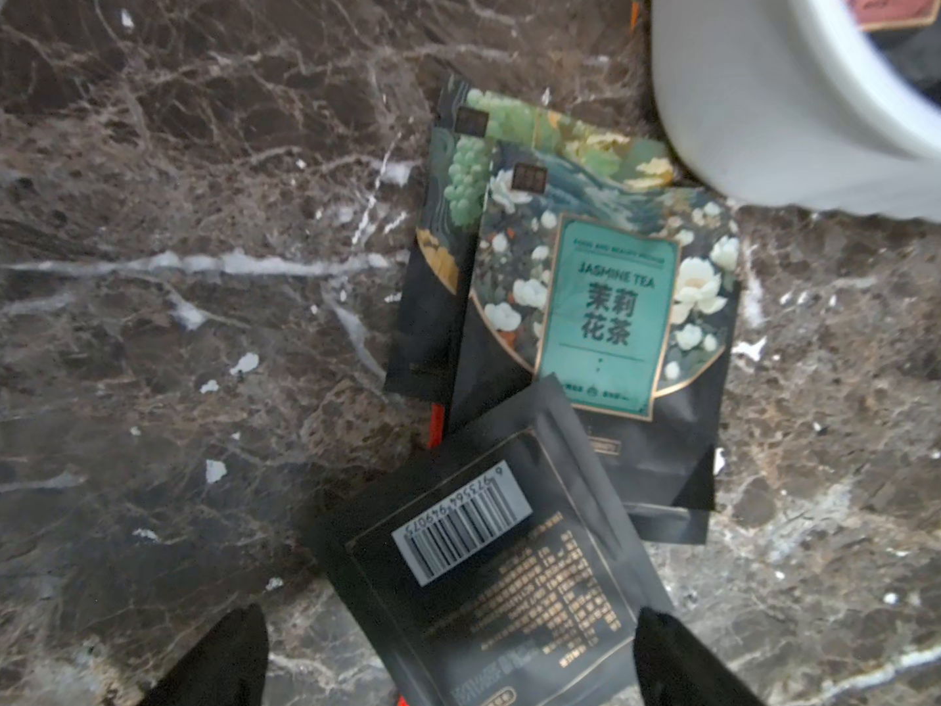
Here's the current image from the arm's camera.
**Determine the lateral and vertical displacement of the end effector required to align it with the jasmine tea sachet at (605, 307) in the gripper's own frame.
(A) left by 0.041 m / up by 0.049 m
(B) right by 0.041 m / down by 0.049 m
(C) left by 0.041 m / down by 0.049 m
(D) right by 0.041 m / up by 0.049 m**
D

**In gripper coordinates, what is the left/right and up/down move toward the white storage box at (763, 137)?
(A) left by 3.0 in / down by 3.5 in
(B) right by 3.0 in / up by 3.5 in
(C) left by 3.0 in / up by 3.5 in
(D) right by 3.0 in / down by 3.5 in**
B

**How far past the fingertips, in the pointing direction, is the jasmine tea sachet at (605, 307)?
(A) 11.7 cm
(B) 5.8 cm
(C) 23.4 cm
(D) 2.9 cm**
B

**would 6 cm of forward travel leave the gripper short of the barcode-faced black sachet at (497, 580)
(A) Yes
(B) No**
B

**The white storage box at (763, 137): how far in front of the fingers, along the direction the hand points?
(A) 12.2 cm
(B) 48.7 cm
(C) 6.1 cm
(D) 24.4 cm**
C

